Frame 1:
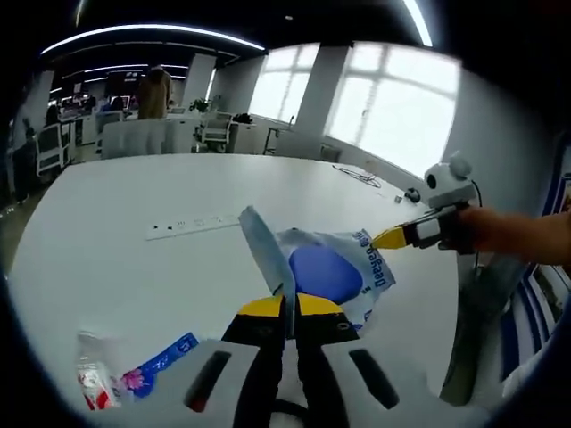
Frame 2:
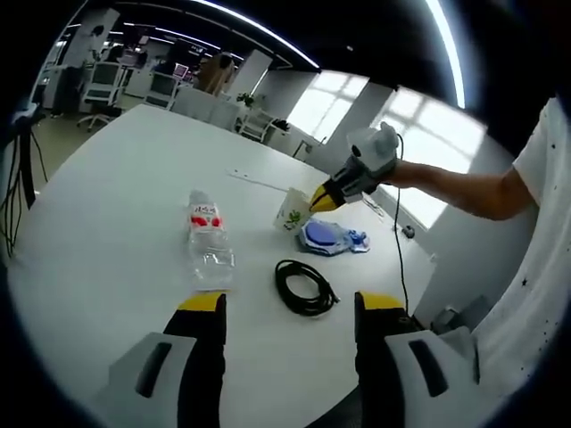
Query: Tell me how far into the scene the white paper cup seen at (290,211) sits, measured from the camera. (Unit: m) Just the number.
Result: 0.355
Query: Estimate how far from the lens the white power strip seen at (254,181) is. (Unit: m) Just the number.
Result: 0.586
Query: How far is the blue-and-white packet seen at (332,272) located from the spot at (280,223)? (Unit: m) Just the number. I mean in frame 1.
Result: 0.331
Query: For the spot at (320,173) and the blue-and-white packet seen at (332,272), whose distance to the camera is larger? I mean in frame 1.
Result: spot at (320,173)
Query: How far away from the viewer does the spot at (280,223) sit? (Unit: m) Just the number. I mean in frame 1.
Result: 0.483
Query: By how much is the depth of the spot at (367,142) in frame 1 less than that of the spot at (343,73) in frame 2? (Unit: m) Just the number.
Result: 1.000
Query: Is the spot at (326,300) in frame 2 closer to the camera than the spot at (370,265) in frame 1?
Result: no
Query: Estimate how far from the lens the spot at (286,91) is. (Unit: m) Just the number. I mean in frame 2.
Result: 4.686
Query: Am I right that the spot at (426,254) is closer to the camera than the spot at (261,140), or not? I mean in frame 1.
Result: yes
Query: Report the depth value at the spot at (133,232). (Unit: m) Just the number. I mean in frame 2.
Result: 0.195
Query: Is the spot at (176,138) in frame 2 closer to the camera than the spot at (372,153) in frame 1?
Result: yes
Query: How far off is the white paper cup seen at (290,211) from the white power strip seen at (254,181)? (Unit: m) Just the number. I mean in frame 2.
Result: 0.275
